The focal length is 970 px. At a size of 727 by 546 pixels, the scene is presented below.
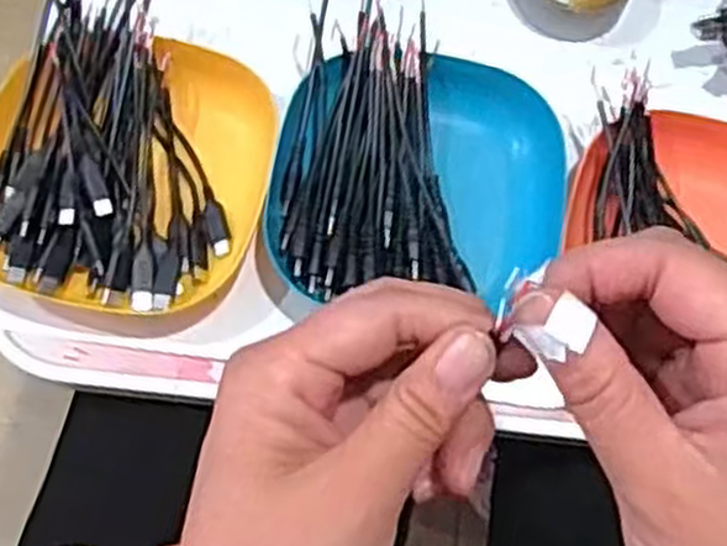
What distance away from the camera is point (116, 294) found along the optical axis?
445mm

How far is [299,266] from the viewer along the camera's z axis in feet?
1.456

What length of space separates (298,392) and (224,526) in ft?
0.127

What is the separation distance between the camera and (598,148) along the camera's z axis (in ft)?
1.524

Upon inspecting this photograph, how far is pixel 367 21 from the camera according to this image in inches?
18.58

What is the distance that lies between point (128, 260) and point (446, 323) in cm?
21.1

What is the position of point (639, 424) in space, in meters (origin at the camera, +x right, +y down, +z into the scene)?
(0.071, 0.038, 0.258)

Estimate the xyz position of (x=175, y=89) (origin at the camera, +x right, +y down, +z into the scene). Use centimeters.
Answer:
(-9.6, -9.4, 48.6)

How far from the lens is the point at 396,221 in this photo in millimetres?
463

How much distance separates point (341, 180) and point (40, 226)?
140mm

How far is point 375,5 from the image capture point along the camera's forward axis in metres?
0.473

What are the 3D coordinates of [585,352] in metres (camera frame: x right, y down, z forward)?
(0.058, 0.020, 0.261)

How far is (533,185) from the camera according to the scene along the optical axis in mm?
471

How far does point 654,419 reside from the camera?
0.259 metres

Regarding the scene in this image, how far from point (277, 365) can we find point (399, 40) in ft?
0.822

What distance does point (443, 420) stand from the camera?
0.275 meters
